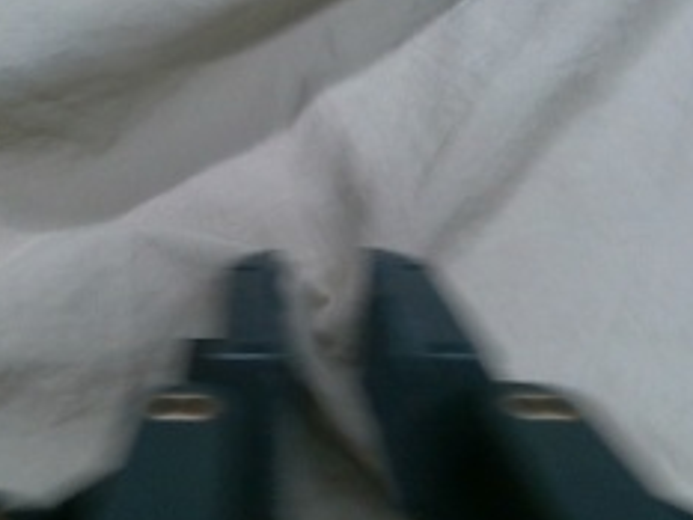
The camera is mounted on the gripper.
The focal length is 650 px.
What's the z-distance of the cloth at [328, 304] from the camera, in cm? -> 10.3 centimetres.
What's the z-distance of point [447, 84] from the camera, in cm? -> 12.9 centimetres.
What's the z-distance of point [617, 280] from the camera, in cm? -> 11.7 centimetres.
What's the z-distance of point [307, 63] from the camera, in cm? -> 12.8 centimetres.
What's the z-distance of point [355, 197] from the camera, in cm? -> 11.1 centimetres.
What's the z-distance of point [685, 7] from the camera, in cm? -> 15.4 centimetres.
